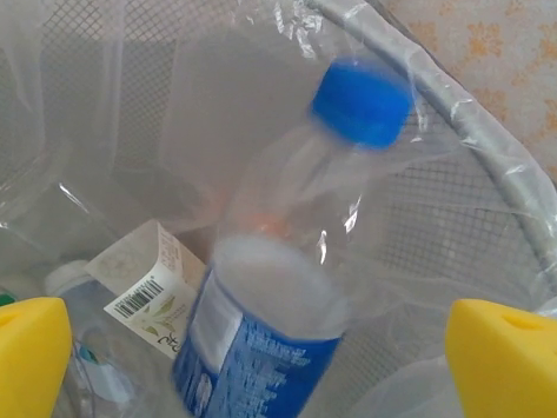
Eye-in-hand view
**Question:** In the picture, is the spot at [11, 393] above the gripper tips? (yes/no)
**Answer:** No.

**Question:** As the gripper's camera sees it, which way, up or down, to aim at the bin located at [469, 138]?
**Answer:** up

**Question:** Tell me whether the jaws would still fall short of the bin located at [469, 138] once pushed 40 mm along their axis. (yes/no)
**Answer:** Yes.

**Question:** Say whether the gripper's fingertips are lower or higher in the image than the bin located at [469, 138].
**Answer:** Lower.

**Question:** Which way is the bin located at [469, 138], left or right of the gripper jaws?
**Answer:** right

